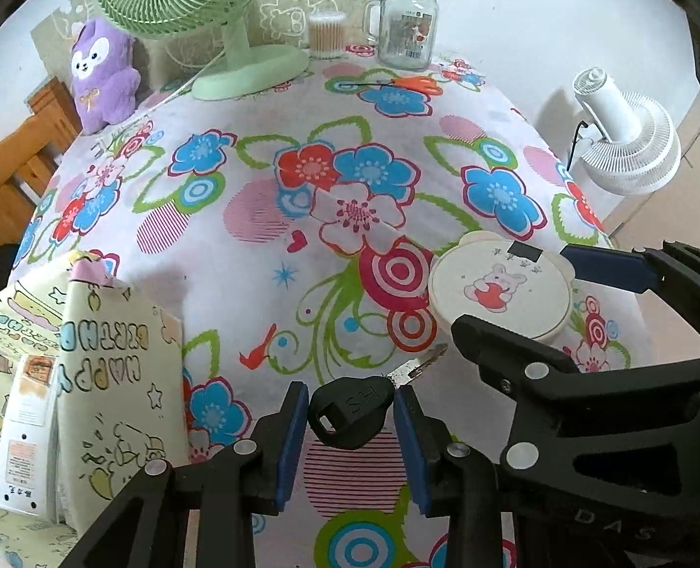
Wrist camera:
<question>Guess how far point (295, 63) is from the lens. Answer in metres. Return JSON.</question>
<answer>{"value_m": 0.333}</answer>
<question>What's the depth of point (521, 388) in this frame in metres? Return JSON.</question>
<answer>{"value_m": 0.069}</answer>
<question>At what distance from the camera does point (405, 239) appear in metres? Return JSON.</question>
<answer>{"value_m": 0.205}</answer>
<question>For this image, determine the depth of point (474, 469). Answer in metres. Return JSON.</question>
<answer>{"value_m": 0.059}</answer>
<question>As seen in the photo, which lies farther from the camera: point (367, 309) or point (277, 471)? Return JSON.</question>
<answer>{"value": "point (367, 309)"}</answer>
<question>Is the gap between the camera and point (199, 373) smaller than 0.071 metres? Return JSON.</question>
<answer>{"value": false}</answer>
